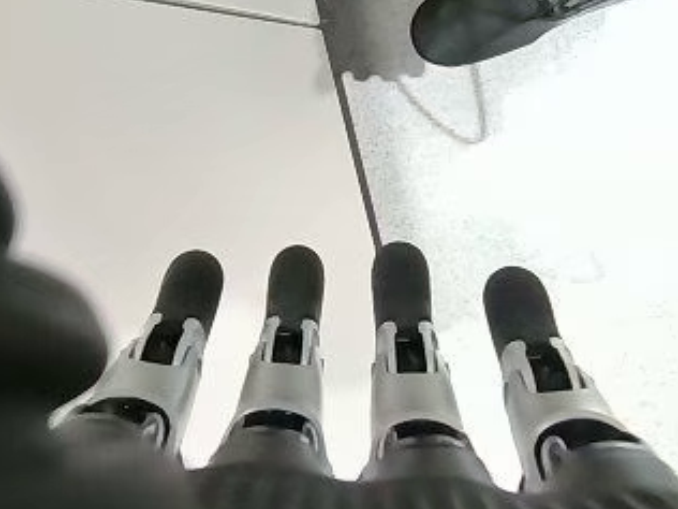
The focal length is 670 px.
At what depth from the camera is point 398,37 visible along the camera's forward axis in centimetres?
62.6

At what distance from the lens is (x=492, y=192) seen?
25.23 inches

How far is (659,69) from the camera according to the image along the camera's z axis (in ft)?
1.867

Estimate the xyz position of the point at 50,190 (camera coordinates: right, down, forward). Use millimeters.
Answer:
(-105, -24, 241)

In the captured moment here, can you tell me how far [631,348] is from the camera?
0.640 meters

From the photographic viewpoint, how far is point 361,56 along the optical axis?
0.639 m

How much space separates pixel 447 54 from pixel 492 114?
7.6cm

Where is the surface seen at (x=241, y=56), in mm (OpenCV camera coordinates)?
(-60, -122, 409)

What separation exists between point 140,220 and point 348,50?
0.377 meters

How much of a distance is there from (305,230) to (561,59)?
293mm

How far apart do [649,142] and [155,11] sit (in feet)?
1.435

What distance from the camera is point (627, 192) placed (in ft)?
1.979

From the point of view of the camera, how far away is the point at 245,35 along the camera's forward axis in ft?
1.379

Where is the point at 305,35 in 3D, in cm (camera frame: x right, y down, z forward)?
(-2.6, -17.2, 52.3)

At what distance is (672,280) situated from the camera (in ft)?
2.007

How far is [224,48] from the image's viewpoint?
391 mm

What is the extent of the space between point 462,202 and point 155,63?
39.6 centimetres
